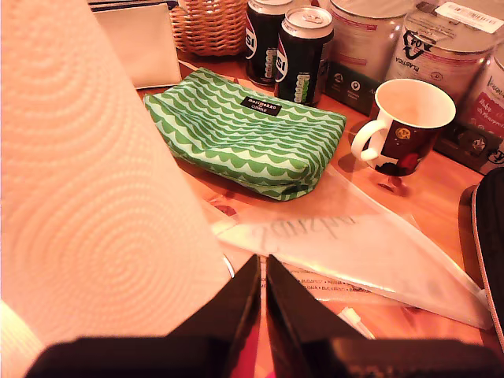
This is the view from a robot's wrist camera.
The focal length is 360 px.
* **grip width for the mug at column 412, row 109:** 73 millimetres
* **object length the mug at column 412, row 109:** 108 millimetres
* **the green pouch at column 272, row 145 depth from viewpoint:** 372 millimetres
